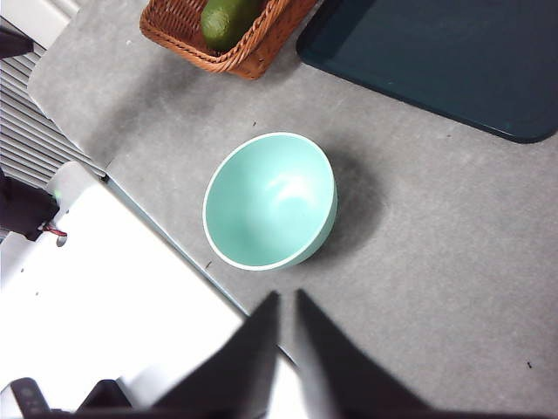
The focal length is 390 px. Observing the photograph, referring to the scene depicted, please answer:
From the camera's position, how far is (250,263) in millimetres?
317

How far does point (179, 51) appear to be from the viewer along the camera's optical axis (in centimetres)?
42.6

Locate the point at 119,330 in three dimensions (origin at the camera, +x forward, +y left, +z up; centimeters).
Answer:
(40.9, 17.3, -12.6)

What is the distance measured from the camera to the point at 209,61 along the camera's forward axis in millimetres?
399

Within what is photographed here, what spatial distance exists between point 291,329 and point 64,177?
0.396 metres

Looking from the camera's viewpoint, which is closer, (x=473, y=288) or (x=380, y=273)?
(x=473, y=288)

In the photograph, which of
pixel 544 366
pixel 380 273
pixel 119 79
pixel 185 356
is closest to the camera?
pixel 544 366

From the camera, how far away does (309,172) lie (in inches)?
13.99

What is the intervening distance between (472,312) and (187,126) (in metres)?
0.361

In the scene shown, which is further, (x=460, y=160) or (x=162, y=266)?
(x=162, y=266)

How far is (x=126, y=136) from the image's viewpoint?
0.517 metres

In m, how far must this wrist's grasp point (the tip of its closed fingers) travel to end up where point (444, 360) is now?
0.206

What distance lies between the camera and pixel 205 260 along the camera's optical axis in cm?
39.7

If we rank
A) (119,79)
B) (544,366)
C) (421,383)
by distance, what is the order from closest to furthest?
(544,366)
(421,383)
(119,79)

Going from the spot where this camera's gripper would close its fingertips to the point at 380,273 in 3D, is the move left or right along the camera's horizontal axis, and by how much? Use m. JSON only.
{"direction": "right", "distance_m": 0.075}

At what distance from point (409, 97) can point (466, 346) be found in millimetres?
212

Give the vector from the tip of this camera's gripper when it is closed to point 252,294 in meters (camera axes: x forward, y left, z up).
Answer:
(0.239, 0.032, -0.050)

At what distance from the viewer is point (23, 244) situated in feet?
1.729

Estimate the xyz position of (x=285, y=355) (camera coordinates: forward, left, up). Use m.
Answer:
(0.329, 0.000, -0.123)

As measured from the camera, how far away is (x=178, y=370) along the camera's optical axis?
364mm

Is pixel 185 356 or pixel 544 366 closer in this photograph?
pixel 544 366

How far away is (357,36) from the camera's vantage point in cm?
40.6

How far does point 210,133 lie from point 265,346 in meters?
0.395

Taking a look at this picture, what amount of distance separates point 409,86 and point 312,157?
114 mm

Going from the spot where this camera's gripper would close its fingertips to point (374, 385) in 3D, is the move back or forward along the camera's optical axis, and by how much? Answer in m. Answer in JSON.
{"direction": "back", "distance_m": 0.051}

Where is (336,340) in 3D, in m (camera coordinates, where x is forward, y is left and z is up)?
(0.089, -0.011, -0.030)

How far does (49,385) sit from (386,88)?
0.465 metres
